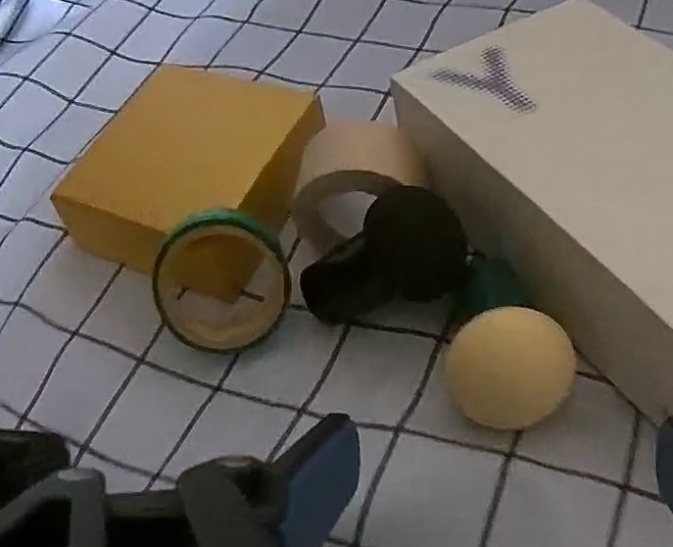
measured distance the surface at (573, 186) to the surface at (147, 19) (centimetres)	29.3
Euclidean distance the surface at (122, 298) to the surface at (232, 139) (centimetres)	7.4
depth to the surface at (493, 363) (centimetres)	19.9
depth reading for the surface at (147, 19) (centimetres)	39.8
